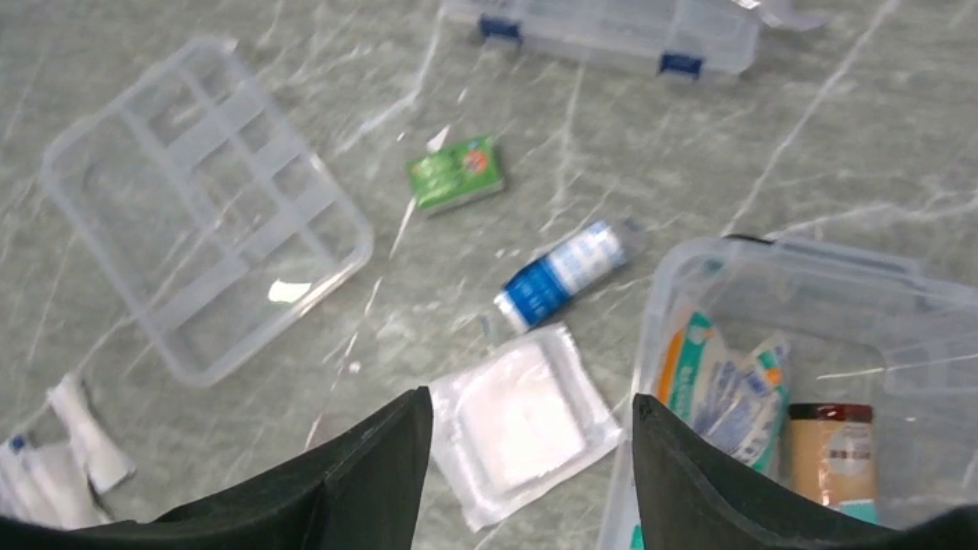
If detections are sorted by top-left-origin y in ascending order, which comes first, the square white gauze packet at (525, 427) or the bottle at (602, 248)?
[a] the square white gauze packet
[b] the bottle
b
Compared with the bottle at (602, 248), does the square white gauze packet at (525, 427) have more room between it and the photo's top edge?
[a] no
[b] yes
b
